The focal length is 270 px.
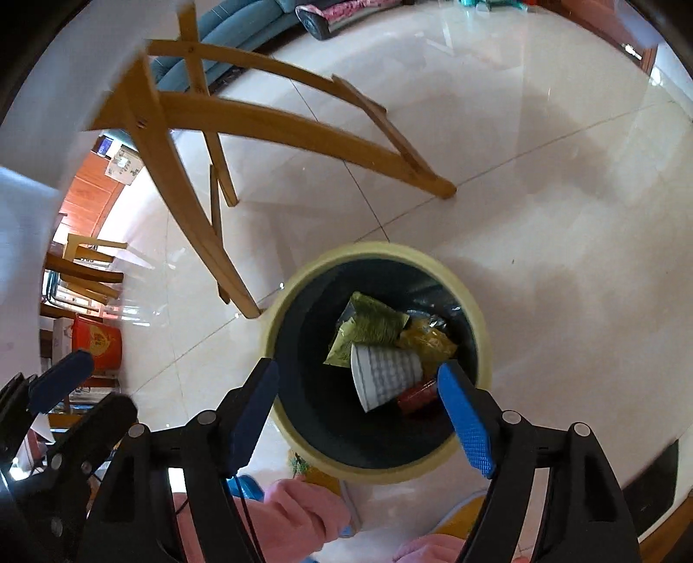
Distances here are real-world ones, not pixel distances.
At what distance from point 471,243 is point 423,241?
0.309 ft

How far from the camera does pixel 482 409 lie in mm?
77

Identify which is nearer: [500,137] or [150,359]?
[500,137]

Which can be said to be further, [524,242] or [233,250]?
[233,250]

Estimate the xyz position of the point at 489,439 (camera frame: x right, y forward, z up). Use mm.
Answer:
(39, 63, -42)

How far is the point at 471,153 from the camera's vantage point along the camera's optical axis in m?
0.495

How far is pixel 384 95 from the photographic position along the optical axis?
62.4 cm

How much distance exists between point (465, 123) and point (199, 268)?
86.4 centimetres

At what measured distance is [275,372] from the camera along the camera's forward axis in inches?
4.50

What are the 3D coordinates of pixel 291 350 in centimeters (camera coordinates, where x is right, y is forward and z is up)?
(-8.5, 33.2, -6.7)

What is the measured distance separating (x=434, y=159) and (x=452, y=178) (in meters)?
0.068

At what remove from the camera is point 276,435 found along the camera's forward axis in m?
0.540

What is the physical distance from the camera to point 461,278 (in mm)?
460

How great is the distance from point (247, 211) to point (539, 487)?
967 mm

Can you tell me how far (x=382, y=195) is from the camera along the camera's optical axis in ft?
1.800

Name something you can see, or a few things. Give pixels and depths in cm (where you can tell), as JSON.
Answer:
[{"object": "grey-checked paper cup", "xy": [386, 376]}, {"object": "round yellow-rimmed dark bin", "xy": [479, 323], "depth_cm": 22.9}]

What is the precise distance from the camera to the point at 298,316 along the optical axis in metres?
0.334

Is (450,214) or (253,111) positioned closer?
(253,111)
